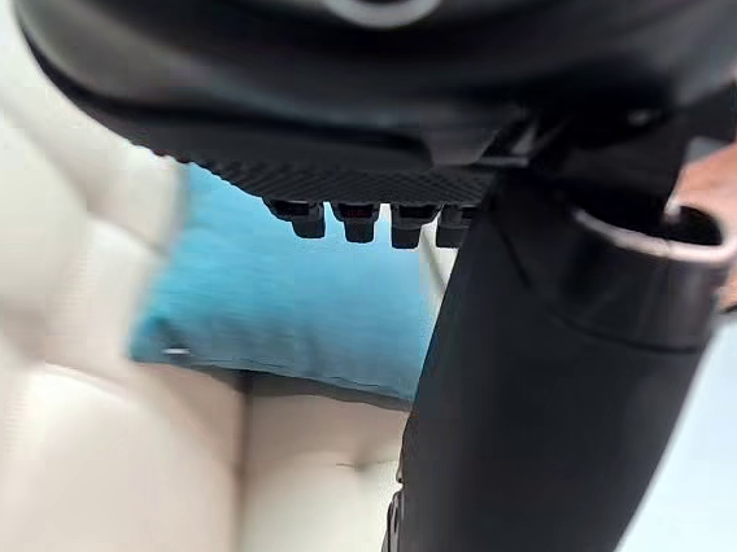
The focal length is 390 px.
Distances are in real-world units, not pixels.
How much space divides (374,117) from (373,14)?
0.013 meters

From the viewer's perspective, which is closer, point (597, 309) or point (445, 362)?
point (597, 309)

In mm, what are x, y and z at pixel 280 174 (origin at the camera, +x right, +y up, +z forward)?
(-16, 19, 74)

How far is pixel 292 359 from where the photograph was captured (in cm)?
41.6

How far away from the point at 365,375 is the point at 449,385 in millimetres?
364

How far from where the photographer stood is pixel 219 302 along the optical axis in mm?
403

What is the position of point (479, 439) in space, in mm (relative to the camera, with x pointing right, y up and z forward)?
(18, -27, 61)

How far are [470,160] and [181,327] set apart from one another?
40.7cm

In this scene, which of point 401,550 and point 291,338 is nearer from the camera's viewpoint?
point 401,550

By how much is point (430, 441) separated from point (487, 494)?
0.014 metres

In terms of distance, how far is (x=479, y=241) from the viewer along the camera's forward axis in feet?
0.201

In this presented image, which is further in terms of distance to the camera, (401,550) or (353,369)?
(353,369)

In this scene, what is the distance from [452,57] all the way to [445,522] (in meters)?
0.077

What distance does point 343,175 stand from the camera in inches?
2.84

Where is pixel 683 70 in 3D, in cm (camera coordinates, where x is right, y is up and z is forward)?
(3.9, 2.5, 4.6)

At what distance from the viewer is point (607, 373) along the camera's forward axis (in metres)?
0.048

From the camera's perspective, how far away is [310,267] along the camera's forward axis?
1.362ft

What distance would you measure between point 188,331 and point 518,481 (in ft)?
1.318

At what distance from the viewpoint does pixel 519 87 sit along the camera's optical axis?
0.154 feet

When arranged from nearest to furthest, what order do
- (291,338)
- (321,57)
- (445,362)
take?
(321,57) → (445,362) → (291,338)

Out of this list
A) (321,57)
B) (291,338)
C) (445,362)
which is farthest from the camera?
(291,338)

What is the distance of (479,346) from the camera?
59 millimetres

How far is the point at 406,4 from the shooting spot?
40 mm
